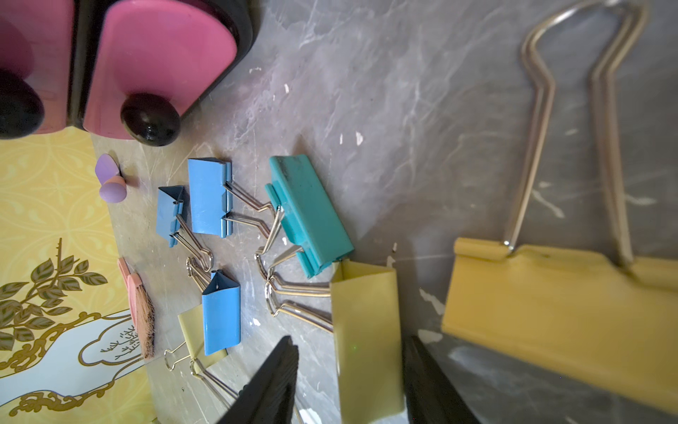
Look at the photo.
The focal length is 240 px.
i need the depth for the pale yellow clip at pixel [367, 323]

Approximately 8.9 centimetres.

Quick one: depth of the surface at [375, 15]?

Looks like 8.9 centimetres.

How far away does the surface at [113, 376] sit from the point where this was shot?

I'd say 49.9 centimetres.

From where this photo was taken, how far away is the surface at [239, 88]?

About 15.0 centimetres from the camera.

How far back from the lens is the surface at [528, 15]?

The camera is 6.4 centimetres from the surface at [528, 15].

camera to the surface at [454, 199] distance pls

Around 8.1 centimetres.

Is the surface at [375, 395] more distant from the camera than 4 centimetres? Answer yes or no.

Yes.

